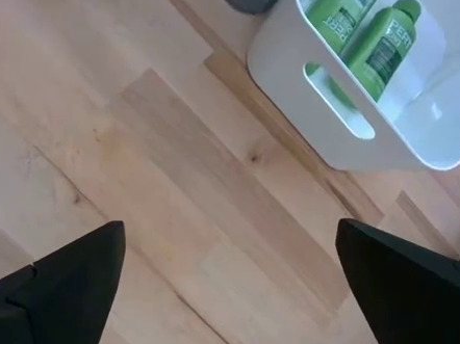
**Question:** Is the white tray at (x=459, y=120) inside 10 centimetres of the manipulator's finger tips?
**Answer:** No.

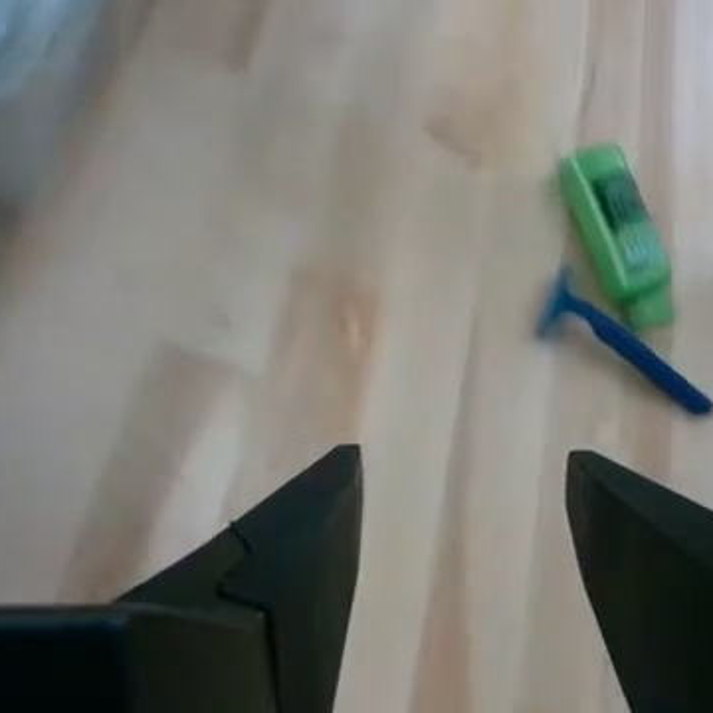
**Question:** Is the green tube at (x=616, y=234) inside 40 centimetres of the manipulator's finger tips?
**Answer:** Yes.

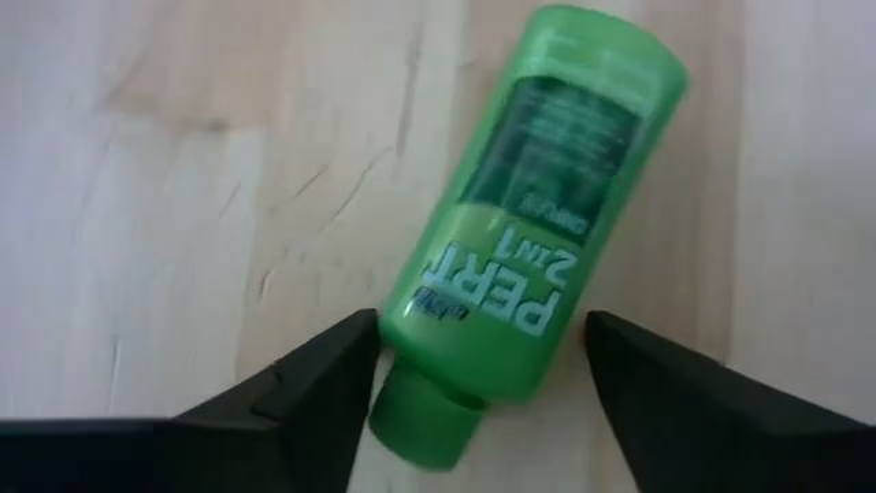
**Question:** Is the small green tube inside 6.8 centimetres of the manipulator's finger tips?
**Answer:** Yes.

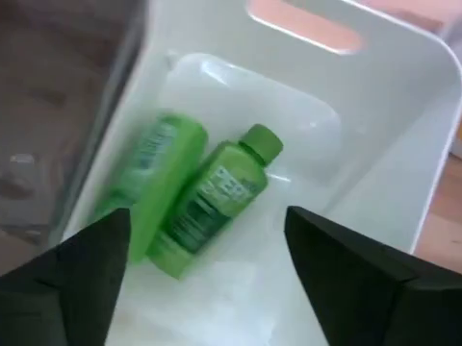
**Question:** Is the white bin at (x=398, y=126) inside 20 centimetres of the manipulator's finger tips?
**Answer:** Yes.

